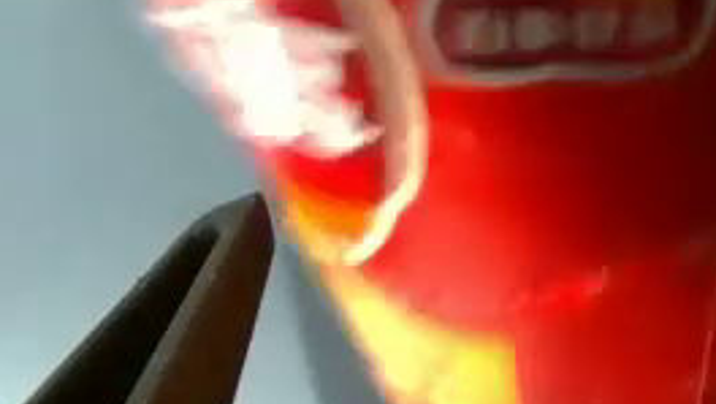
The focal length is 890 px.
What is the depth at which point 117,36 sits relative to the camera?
12.89 inches

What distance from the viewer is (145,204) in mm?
279

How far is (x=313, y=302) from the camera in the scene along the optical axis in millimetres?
244

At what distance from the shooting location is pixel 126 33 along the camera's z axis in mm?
328

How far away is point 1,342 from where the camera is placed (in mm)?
262

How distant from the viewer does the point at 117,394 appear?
95mm
